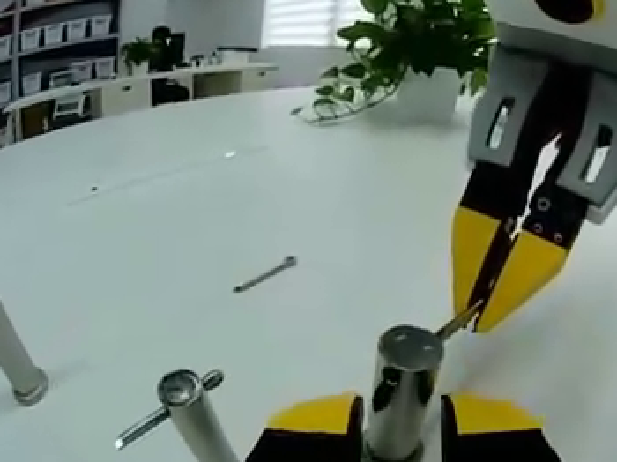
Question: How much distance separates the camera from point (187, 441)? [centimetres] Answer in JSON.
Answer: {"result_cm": 9.6}

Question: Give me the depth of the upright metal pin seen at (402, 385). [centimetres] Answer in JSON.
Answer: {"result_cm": 9.6}

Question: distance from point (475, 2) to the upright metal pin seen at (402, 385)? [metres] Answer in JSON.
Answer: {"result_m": 0.811}

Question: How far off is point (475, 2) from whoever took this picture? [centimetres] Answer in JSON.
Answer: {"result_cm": 62.4}

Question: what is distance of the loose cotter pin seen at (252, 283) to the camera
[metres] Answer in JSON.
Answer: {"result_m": 0.240}

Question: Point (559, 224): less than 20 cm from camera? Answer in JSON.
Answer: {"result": true}

